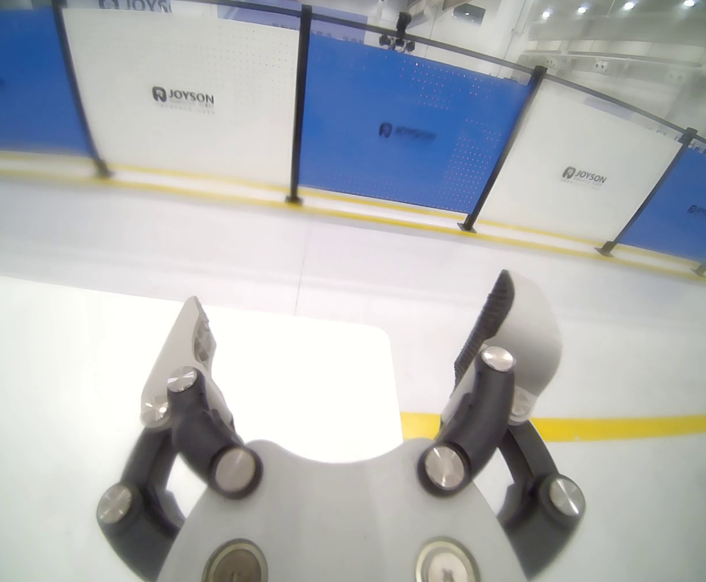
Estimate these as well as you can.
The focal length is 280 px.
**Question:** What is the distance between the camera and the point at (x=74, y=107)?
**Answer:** 1.55 m.

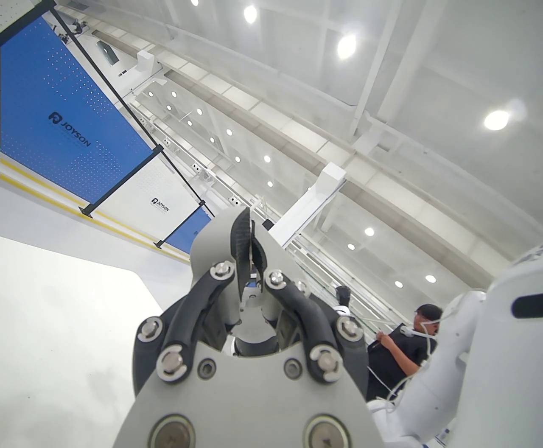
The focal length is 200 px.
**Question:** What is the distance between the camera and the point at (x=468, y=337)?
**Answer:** 0.32 m.

